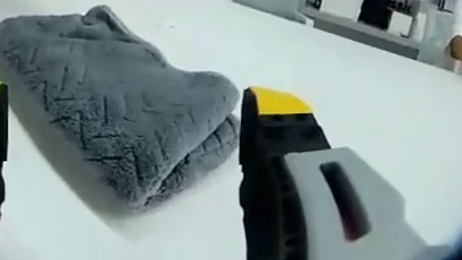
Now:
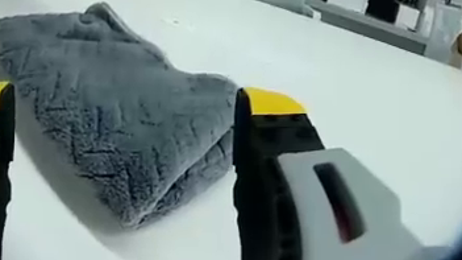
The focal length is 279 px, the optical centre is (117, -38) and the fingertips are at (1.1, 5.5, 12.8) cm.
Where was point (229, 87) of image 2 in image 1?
[224, 84]
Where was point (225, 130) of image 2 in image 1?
[221, 120]
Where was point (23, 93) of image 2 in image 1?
[31, 85]
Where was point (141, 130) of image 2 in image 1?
[144, 117]
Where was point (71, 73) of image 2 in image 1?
[77, 68]
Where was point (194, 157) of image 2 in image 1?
[193, 143]
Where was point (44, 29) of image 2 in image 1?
[47, 29]
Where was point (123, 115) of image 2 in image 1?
[127, 104]
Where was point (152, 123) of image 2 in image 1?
[153, 112]
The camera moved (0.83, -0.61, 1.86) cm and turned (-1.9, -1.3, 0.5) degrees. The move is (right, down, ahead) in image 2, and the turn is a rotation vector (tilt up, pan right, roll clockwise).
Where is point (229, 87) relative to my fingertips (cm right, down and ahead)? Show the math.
Same point in image 1: (224, 84)
Lens distortion: too large to triangulate
Depth by eye ≈ 22.7 cm
Right of the camera ≈ 10.5 cm
Down from the camera ≈ 11.7 cm
Offset = (right, down, depth) - fingertips = (10.5, 11.7, 22.7) - (1.1, 5.5, 12.8) = (9.4, 6.2, 9.9) cm
If I closed now, would that point be between the fingertips? no
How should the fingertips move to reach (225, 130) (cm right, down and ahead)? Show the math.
Same point in image 1: (221, 120)
Lens distortion: too large to triangulate
Depth by eye ≈ 17.5 cm
Right of the camera ≈ 8.3 cm
Down from the camera ≈ 12.9 cm
Offset = (right, down, depth) - fingertips = (8.3, 12.9, 17.5) - (1.1, 5.5, 12.8) = (7.2, 7.4, 4.7) cm
If I closed now, would that point be between the fingertips? no
